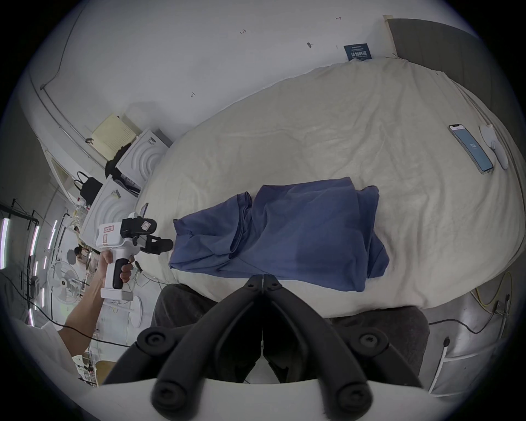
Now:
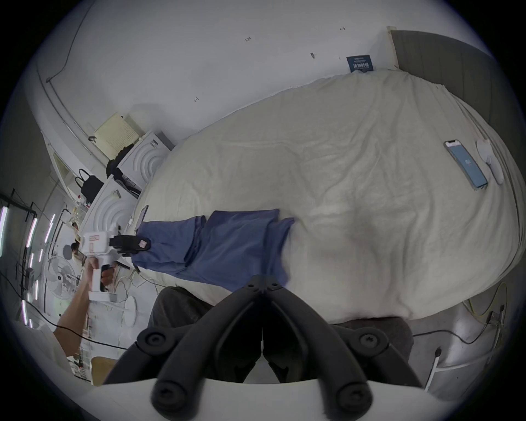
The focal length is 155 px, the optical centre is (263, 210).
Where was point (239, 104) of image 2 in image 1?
[236, 96]
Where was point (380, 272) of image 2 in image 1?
[394, 259]
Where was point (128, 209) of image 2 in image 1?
[128, 208]
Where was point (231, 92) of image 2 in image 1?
[228, 85]
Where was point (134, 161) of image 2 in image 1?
[132, 160]
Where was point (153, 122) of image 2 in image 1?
[150, 120]
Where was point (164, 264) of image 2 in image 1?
moved
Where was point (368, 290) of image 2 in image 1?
[382, 279]
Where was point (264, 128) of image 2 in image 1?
[263, 117]
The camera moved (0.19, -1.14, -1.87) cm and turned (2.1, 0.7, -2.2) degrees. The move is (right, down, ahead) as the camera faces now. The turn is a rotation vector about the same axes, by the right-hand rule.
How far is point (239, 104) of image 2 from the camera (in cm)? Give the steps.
Match in image 1: (236, 96)
Lens distortion: too large to triangulate
Depth by eye ~ 103.7 cm
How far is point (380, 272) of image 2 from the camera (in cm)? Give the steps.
Match in image 1: (394, 259)
Lens distortion: too large to triangulate
Depth by eye ~ 16.7 cm
